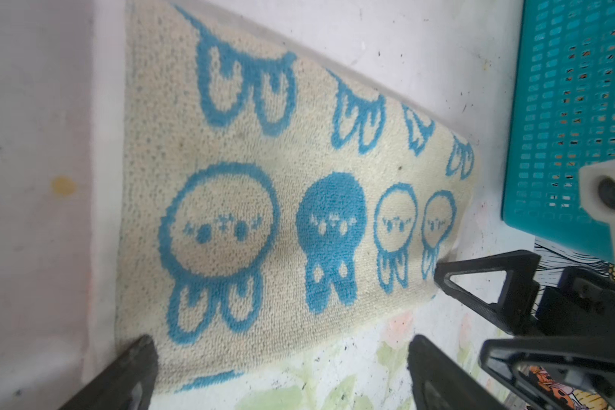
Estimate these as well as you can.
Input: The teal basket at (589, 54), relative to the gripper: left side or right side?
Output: right
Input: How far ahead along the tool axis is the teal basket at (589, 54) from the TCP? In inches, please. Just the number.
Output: 9.1
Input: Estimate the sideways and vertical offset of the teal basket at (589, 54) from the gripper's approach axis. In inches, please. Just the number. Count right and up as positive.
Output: (12.4, 3.9)
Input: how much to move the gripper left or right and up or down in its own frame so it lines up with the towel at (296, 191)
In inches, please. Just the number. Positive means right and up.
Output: (0.3, 1.5)
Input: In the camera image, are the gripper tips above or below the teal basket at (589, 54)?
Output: below
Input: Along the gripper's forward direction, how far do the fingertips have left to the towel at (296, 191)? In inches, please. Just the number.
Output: 2.0
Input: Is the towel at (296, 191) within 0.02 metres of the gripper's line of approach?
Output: no
